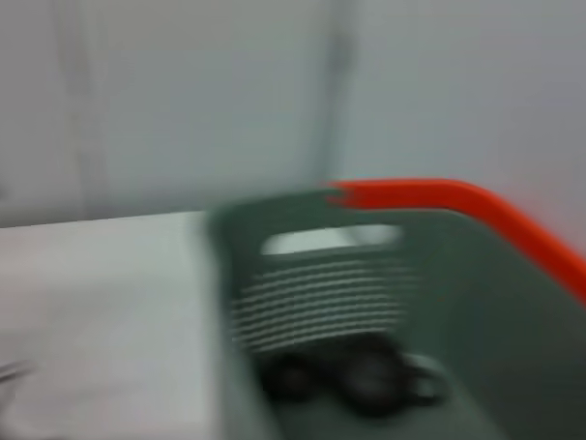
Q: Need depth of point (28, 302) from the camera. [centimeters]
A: Roughly 58.1 cm.
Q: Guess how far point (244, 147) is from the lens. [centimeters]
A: Roughly 72.7 cm.
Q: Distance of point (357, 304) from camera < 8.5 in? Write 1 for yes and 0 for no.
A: 0
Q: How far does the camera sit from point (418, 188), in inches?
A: Roughly 19.3 in.
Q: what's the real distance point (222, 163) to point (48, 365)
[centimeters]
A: Roughly 31.5 cm.
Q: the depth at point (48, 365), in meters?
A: Roughly 0.521 m.
